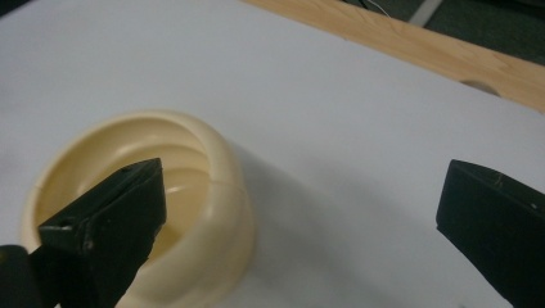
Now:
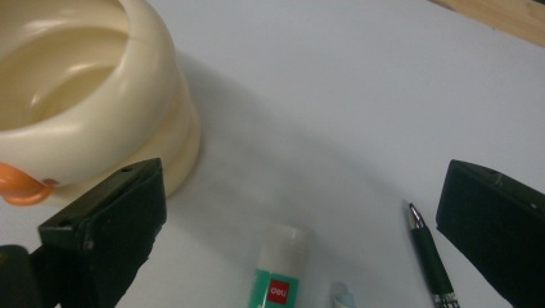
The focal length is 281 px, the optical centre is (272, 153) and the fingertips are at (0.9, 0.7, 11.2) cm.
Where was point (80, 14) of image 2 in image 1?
[156, 137]
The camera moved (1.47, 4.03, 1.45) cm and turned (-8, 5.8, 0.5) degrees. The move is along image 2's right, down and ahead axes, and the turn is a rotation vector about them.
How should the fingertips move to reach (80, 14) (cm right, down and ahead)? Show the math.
Same point in image 1: (156, 137)
Lens distortion: small
Without the rotation = (156, 137) rotated by (8, -5.8, -0.5) degrees = (118, 96)
Parallax in y = 96 − 14 = 82 px
Pixels from centre = 96 − 153 = -57 px
Depth = (focal length × move down − pixels from centre × move ahead) ÷ parallax = (281 × 4.03 − (-57) × 1.45) ÷ 82 = (1132.43 − (-82.65)) ÷ 82 = 1215.08 ÷ 82 = 14.8 cm
Right of the camera = (x − centre x) × depth ÷ focal length = (80 − 272) × 14.8 ÷ 281 = -10.1 cm
Down from the camera = (y − centre y) × depth ÷ focal length = (14 − 153) × 14.8 ÷ 281 = -7.3 cm
From the fingertips = (right, down, depth) − fingertips = (-10.1, -7.3, 14.8) − (0.9, 0.7, 11.2) = (-11.0, -8.0, 3.6) cm
Is that point where the fingertips would close? no
